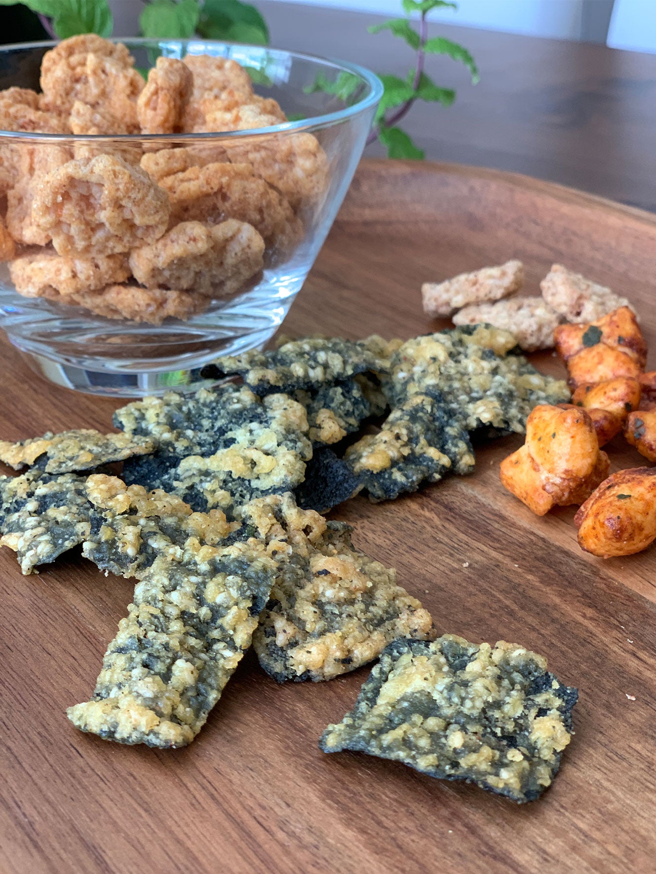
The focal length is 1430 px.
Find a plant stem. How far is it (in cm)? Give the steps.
Location: (415, 84)
Edge pixels: (373, 141), (424, 12)
Size in the image = √((424 - 373)² + (141 - 12)²) = 139 px
True size ≈ 4.8 cm
Depth = focal length × true size / size in the image = 1430 × 4.8 / 139 = 49.4 cm
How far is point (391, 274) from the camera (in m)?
0.422
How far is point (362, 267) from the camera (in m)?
0.426
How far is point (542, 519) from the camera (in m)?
0.314
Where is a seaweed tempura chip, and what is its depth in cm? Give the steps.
Location: (463, 715)
Edge pixels: (356, 703), (571, 727)
Size in the image = √((571 - 356)² + (727 - 703)²) = 216 px
True size ≈ 3.9 cm
Depth = focal length × true size / size in the image = 1430 × 3.9 / 216 = 25.8 cm
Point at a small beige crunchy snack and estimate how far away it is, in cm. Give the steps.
Location: (139, 303)
Edge pixels: (60, 302), (206, 305)
Size in the image = √((206 - 60)² + (305 - 302)²) = 146 px
True size ≈ 3.3 cm
Depth = focal length × true size / size in the image = 1430 × 3.3 / 146 = 32.3 cm
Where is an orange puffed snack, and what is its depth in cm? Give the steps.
Location: (556, 459)
Edge pixels: (525, 504), (586, 412)
Size in the image = √((586 - 525)² + (504 - 412)²) = 110 px
True size ≈ 2.4 cm
Depth = focal length × true size / size in the image = 1430 × 2.4 / 110 = 31.2 cm
